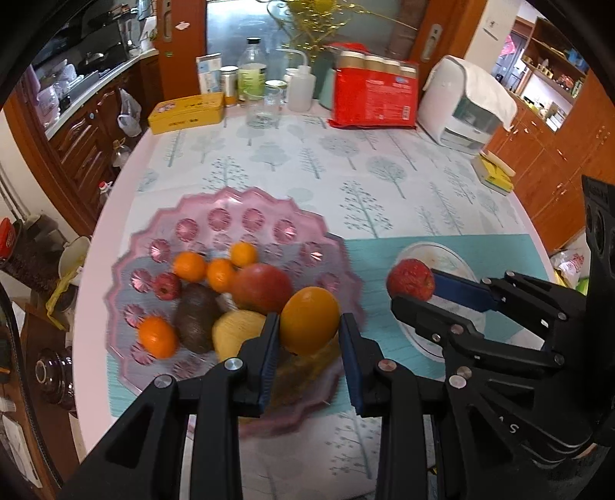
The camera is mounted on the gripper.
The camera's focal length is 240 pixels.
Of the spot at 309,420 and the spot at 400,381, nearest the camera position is the spot at 400,381.
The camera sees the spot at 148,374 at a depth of 17.6 centimeters.
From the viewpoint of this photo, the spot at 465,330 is 9.5 centimeters away.
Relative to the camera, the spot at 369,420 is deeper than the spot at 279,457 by 3.3 centimeters.
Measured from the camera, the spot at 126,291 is 20.6 centimeters away.
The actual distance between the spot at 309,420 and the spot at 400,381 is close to 20.9 centimeters.
